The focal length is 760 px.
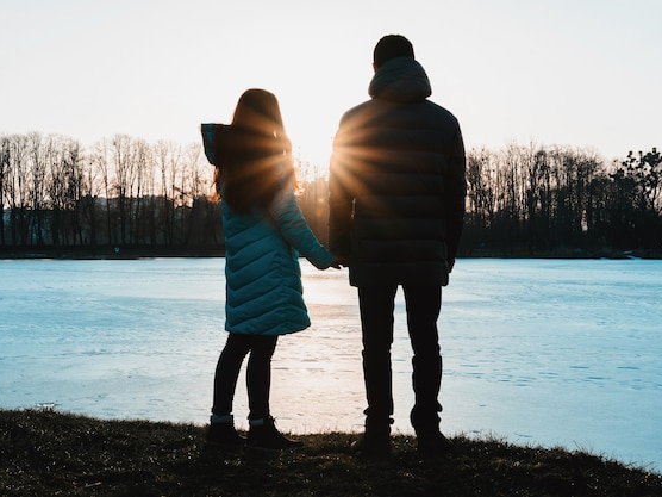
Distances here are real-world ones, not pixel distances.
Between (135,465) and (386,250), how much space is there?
1428 mm

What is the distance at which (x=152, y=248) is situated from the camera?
5578 centimetres

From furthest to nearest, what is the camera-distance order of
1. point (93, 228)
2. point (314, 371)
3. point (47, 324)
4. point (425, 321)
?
point (93, 228)
point (47, 324)
point (314, 371)
point (425, 321)

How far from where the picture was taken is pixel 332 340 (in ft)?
28.9

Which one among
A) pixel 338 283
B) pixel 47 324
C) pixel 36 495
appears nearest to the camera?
pixel 36 495

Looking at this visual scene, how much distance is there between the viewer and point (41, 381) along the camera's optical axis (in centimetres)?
631

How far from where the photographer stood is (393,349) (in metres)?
8.05

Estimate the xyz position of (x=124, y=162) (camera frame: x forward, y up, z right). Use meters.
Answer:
(63.00, 7.08, -17.07)

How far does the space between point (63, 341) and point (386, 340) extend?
6.40 metres

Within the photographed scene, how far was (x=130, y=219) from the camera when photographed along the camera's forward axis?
2394 inches

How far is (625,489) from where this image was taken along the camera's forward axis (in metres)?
3.00

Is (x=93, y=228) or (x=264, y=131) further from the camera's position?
(x=93, y=228)

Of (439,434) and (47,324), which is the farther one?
(47,324)

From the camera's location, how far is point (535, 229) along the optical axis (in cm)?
6203

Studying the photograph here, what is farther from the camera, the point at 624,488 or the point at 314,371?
the point at 314,371

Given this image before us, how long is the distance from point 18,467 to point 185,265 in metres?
33.4

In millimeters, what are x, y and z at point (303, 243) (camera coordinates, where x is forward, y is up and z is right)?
(3428, 21, -126)

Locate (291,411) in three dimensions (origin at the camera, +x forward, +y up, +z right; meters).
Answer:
(5.08, -1.09, -0.27)

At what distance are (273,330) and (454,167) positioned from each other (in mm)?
1096

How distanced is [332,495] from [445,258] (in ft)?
3.75

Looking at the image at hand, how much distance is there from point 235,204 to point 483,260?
43746 mm

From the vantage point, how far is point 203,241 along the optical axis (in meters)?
61.8

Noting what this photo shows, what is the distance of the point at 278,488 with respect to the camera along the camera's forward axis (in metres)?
3.00
